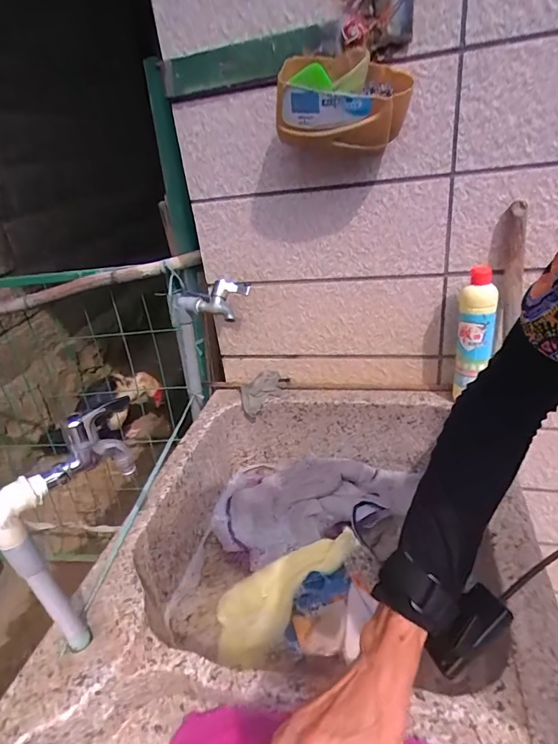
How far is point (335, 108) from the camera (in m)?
0.536
